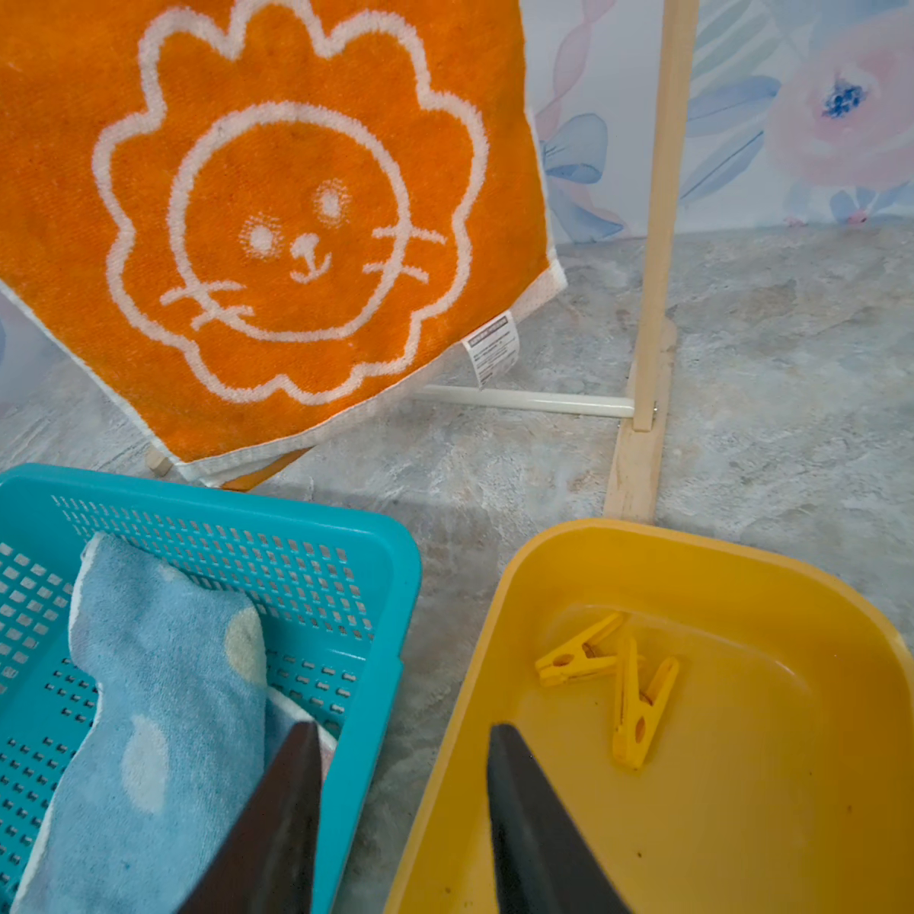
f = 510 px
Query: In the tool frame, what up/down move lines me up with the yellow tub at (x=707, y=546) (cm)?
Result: 5.7 down
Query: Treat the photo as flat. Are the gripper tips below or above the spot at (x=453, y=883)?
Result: above
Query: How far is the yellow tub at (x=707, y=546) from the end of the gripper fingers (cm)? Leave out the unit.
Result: 20.5
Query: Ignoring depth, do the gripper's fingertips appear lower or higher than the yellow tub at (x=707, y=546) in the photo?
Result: lower
